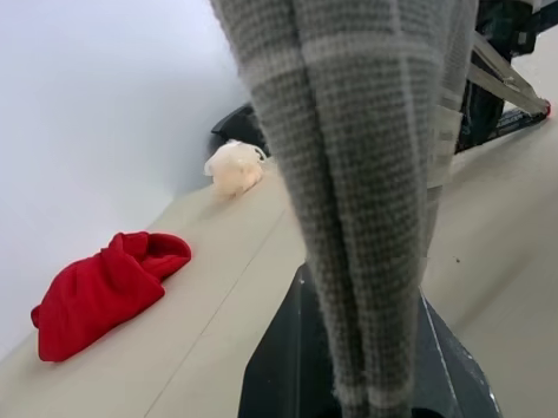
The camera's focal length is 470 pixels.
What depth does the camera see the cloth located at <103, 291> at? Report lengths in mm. 468 millimeters from the camera.
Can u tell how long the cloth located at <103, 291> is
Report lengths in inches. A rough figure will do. That's around 7 inches.
